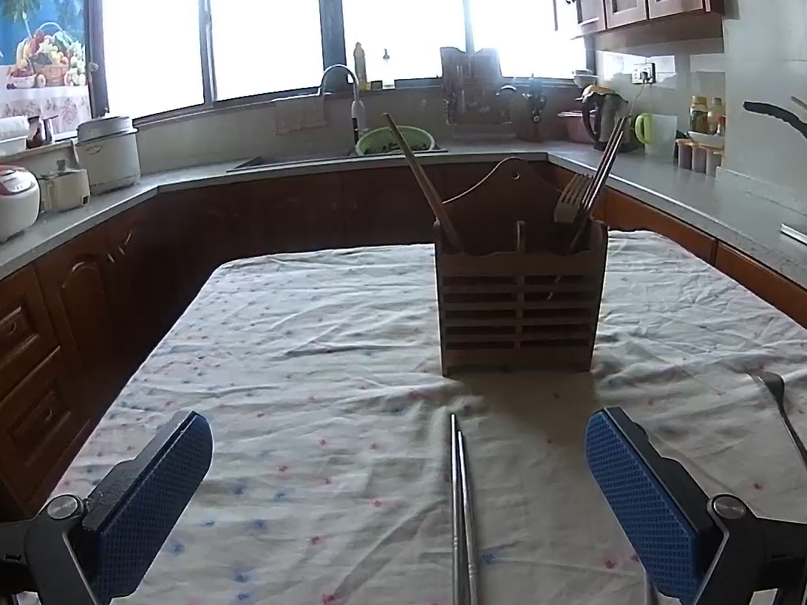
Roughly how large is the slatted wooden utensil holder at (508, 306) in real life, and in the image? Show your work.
Actual size ≈ 19.2 cm
Edge pixels: (518, 160), (524, 370)
Size in the image = sqrt((524 - 518)^2 + (370 - 160)^2) = 210 px
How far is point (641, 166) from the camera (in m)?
1.19
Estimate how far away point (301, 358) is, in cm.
44.8
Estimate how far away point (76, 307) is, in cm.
103.0
